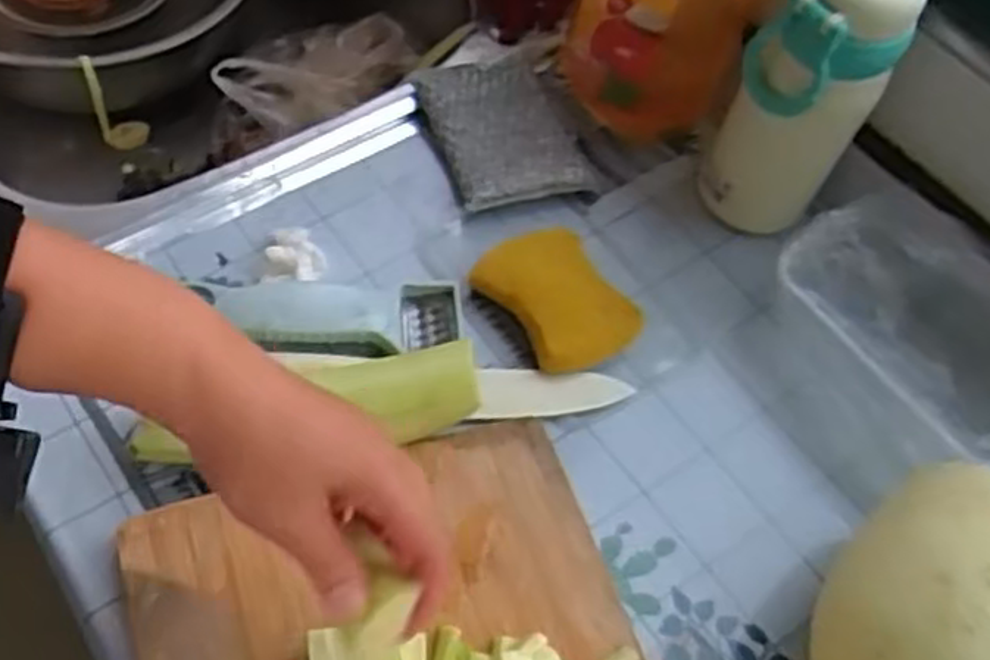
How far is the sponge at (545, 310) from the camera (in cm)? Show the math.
Edges: (502, 240), (607, 362)
Actual span: about 9.6 cm
Span in pixels = sqrt((607 - 502)^2 + (362 - 240)^2) = 161 px
Focal length: about 970 px
Distance from the camera = focal length * actual span / span in pixels = 970 * 9.6 / 161 = 57.8 cm
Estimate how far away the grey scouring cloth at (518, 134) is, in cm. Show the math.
Edges: (416, 75), (597, 192)
Actual span: about 14.6 cm
Span in pixels = sqrt((597 - 416)^2 + (192 - 75)^2) = 216 px
Distance from the camera = focal length * actual span / span in pixels = 970 * 14.6 / 216 = 65.6 cm
